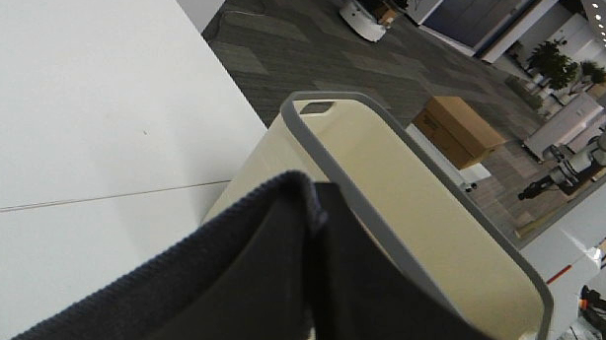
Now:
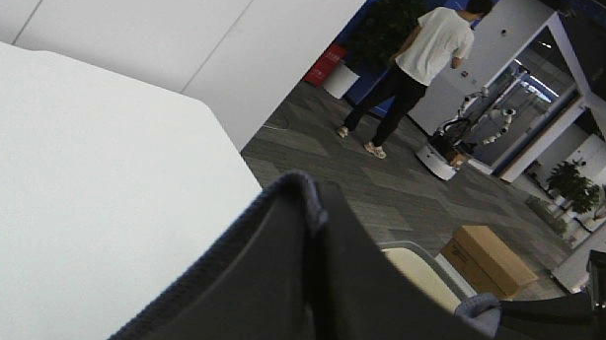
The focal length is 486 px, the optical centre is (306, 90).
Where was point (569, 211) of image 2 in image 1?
[547, 88]
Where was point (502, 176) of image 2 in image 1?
[484, 58]
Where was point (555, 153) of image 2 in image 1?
[537, 33]
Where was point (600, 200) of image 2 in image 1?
[577, 76]
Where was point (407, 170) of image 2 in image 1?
[389, 54]
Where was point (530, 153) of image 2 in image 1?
[512, 33]
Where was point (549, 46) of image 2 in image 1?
out of view
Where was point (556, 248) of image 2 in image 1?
[530, 121]
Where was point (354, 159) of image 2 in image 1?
[336, 44]
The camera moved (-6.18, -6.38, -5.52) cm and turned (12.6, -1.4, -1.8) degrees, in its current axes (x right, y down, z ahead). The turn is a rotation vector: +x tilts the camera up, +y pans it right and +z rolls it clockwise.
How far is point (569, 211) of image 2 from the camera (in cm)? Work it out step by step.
Same point in image 1: (547, 88)
Lens distortion: small
Without the rotation = (547, 88) rotated by (-12.6, 1.4, 1.8) degrees = (567, 205)
Parallax in y = 205 - 211 = -6 px, too small to triangulate
Estimated depth ~ 634.4 cm
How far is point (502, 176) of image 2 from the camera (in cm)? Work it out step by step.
Same point in image 1: (484, 58)
Lens distortion: small
Without the rotation = (484, 58) rotated by (-12.6, 1.4, 1.8) degrees = (499, 172)
Parallax in y = 172 - 176 = -4 px, too small to triangulate
Estimated depth ~ 685.7 cm
